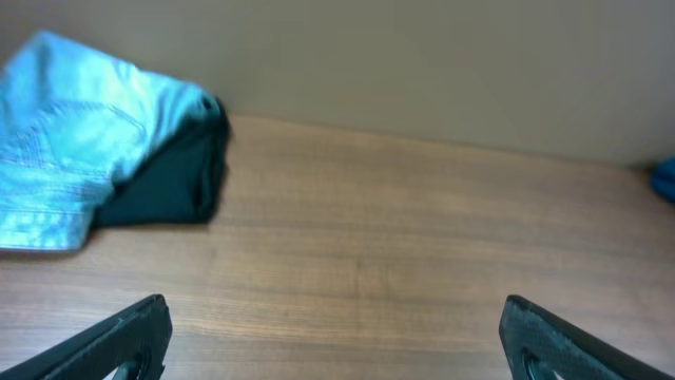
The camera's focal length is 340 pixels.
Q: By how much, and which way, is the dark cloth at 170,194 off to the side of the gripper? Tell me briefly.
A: 7.6 inches left or so.
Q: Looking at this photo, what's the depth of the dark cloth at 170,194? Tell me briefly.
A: The camera is 15.4 inches from the dark cloth at 170,194.
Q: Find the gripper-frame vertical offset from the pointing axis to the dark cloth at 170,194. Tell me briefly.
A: Move the gripper 4.1 inches down.
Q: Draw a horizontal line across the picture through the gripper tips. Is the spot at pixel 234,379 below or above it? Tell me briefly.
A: The spot at pixel 234,379 appears below the gripper tips in the picture.
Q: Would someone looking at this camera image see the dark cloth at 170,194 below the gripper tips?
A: No.
